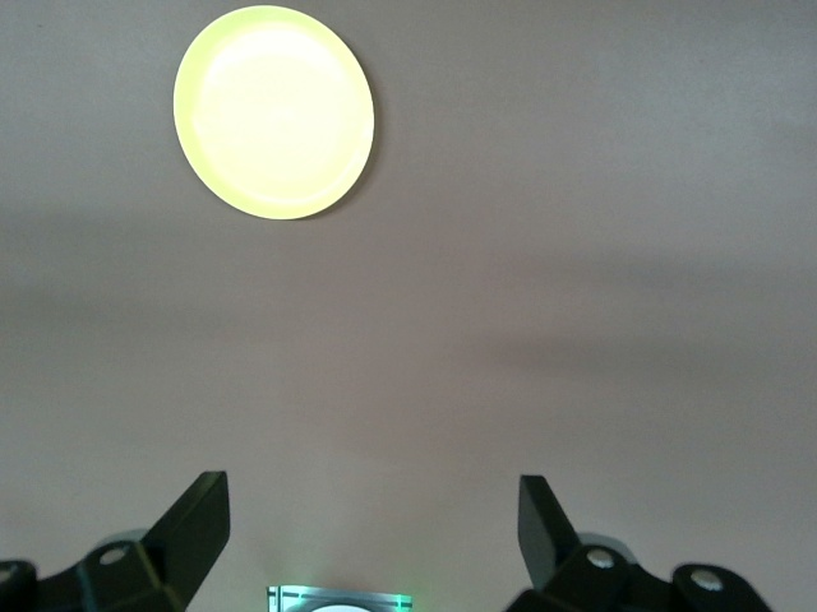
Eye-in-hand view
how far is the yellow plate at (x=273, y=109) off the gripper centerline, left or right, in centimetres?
11.6 cm to the left
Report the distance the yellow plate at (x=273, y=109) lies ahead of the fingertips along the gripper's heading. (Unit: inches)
12.9 in
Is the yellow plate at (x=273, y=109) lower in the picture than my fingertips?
no
